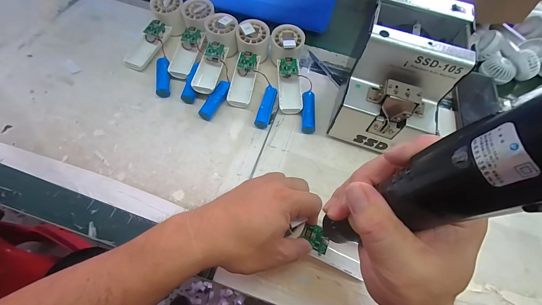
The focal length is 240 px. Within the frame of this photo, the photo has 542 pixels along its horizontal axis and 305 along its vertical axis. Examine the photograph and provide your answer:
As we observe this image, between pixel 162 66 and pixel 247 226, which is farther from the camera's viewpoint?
pixel 162 66

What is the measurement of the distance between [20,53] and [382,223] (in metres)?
0.602

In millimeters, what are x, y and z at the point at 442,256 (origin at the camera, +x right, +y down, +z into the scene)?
(101, 61, 143)

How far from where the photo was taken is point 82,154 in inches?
13.53

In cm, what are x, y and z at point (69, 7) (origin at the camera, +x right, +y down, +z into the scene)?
(-39.6, -28.6, 47.7)

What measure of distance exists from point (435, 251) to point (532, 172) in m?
0.079

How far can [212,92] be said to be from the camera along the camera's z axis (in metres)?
0.390

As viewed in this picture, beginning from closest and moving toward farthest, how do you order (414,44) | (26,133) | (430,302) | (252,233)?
(430,302), (252,233), (414,44), (26,133)

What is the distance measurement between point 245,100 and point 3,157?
1.133 ft

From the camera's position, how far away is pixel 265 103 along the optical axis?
0.385 metres

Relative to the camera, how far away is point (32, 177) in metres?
0.327

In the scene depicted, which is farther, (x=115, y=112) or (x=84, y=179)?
(x=115, y=112)

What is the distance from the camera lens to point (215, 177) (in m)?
0.344

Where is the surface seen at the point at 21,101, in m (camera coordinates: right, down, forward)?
(-0.380, -0.077, 0.369)

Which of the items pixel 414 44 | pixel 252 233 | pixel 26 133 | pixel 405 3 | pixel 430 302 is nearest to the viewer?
pixel 430 302

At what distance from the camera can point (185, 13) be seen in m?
0.429

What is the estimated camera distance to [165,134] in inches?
14.49

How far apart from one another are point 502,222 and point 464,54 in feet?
0.784

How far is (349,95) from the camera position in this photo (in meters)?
0.325

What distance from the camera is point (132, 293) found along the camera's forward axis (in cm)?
18.9

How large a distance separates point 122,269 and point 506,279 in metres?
0.429

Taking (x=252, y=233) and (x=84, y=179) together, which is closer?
(x=252, y=233)

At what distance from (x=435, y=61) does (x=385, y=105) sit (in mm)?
71
